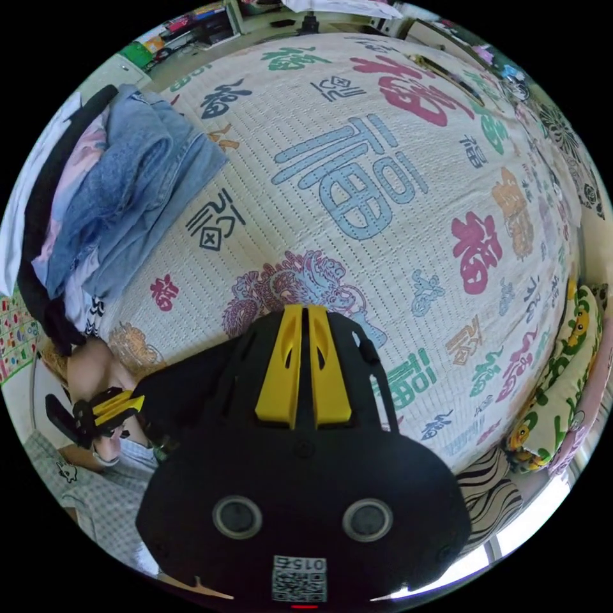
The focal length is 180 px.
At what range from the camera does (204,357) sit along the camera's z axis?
0.616 feet

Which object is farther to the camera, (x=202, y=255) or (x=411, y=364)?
(x=411, y=364)

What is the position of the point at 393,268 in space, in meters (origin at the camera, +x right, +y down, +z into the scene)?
(0.086, -0.042, 0.162)

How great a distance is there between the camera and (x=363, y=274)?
0.539 ft

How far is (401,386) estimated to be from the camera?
20.6 centimetres

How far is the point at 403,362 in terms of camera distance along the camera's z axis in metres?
0.20

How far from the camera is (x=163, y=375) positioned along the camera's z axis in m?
0.20

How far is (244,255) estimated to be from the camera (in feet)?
0.52

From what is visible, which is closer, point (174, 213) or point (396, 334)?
point (174, 213)

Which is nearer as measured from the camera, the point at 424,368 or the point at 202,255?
the point at 202,255

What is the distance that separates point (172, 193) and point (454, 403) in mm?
491

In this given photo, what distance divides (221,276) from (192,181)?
0.10 metres

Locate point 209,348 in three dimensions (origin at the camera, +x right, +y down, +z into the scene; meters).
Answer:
(-0.114, 0.043, 0.188)

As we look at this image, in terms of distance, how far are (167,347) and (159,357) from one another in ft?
0.10

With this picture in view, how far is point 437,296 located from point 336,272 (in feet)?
0.40

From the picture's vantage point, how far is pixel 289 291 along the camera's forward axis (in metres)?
0.17

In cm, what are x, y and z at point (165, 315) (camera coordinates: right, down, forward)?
(-17.0, 0.5, 17.5)

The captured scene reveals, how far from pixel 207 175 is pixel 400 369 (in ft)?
0.97

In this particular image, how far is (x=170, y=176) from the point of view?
0.366 feet

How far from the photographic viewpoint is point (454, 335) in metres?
0.19

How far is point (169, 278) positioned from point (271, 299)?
0.12 metres
